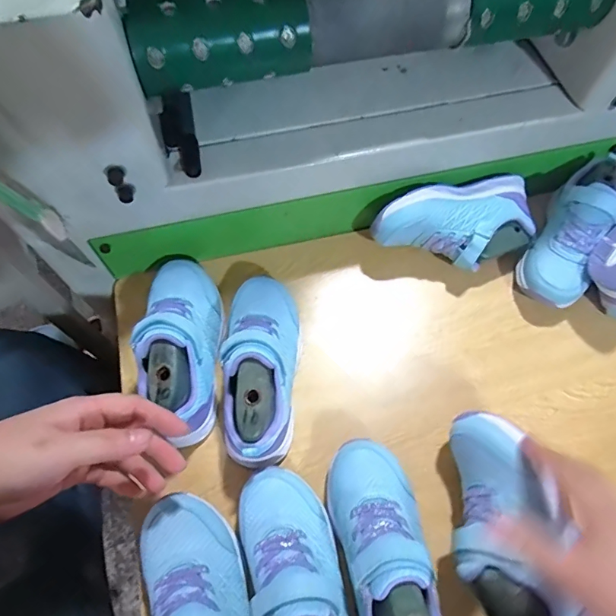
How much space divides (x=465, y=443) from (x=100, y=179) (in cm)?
39.5

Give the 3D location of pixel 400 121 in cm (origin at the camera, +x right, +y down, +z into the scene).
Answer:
(9.5, -19.2, 46.8)

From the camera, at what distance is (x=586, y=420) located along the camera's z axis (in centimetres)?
46.6

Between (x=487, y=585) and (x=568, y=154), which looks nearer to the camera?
(x=487, y=585)

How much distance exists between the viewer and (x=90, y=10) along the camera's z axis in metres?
0.273

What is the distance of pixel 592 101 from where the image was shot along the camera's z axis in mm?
465

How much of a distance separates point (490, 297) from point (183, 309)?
343 mm

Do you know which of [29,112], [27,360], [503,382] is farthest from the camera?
[503,382]

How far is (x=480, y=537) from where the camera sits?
368mm

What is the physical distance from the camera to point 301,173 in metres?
0.453

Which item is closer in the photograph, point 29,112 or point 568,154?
point 29,112

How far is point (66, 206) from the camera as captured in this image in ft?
1.339

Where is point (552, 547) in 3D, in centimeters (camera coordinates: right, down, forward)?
(18.7, 18.3, 34.8)

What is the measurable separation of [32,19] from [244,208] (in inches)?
9.25

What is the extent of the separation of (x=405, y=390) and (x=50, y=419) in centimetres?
32.7

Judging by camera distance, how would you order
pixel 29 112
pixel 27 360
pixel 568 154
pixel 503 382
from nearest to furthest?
pixel 29 112, pixel 27 360, pixel 503 382, pixel 568 154

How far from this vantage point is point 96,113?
343mm

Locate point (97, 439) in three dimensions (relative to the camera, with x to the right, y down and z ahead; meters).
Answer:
(-0.139, 0.087, 0.302)

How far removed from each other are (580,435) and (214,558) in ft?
1.208

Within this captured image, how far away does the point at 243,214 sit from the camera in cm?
48.0

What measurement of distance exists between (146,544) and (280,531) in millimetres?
110

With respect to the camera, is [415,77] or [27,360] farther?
[415,77]

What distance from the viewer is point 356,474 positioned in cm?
40.2
